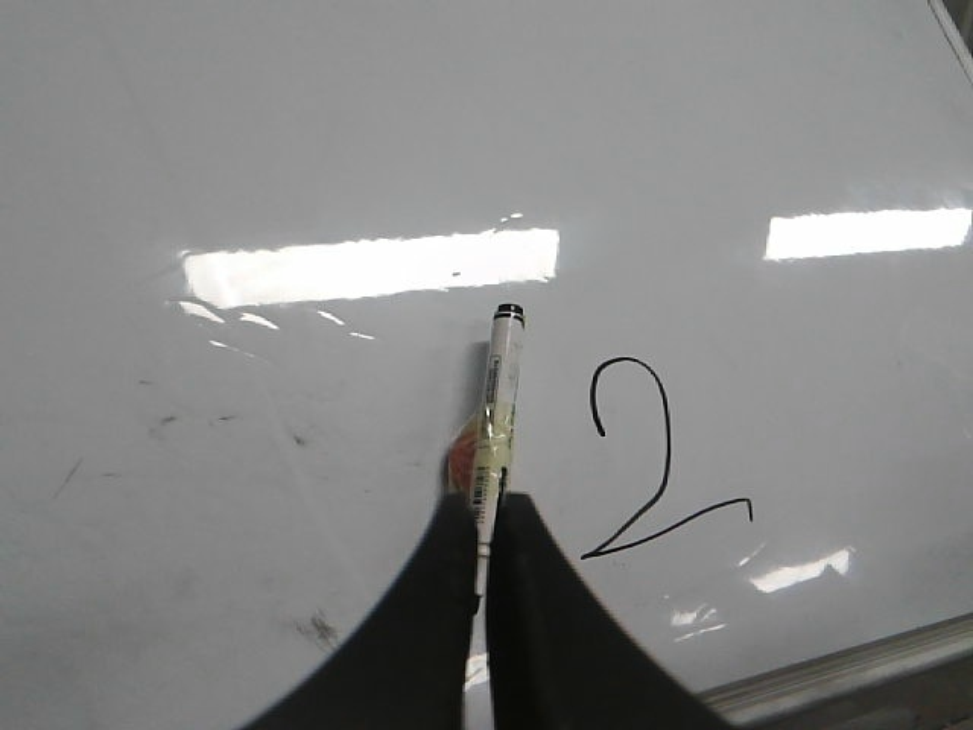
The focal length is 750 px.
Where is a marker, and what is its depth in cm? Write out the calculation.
Position in the image: (494, 440)
Endpoints: (475, 452), (512, 457)
Span in pixels = sqrt((512 - 475)^2 + (457 - 452)^2) = 37 px
True span ≈ 1.7 cm
Distance from the camera = focal length * true span / span in pixels = 750 * 1.7 / 37 = 34.5 cm
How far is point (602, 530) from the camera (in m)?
0.348
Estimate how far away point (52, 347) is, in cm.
29.1
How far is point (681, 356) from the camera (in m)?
0.406
